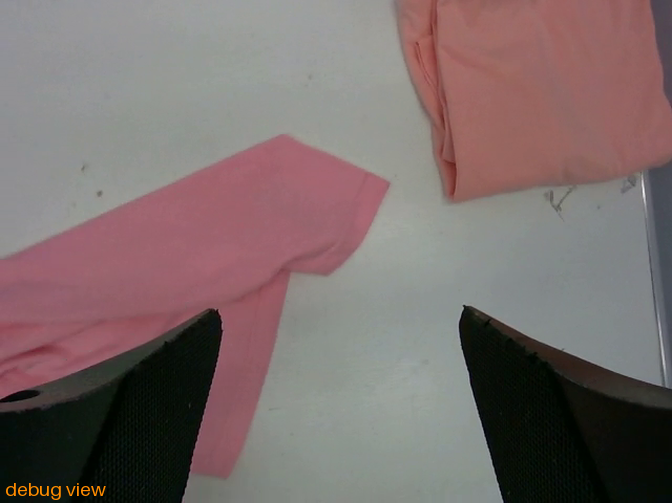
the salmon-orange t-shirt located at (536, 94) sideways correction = right by 17.8 centimetres
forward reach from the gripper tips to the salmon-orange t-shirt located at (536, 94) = 27.7 centimetres
